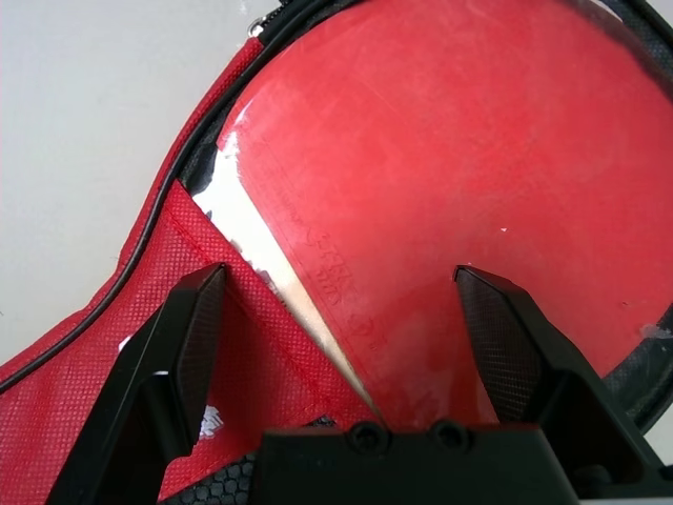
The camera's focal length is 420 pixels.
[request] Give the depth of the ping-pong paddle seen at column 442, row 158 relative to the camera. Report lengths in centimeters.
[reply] Approx. 13.3 centimeters
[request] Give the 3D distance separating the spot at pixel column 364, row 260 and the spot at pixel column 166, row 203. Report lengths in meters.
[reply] Approx. 0.063 meters
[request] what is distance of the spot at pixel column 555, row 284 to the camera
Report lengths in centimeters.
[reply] Approx. 13.1 centimeters
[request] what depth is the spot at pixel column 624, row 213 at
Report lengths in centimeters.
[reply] Approx. 13.3 centimeters
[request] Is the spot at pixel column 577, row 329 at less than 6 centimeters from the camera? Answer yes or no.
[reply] No
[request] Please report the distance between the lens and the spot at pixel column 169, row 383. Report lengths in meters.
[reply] Approx. 0.079 meters
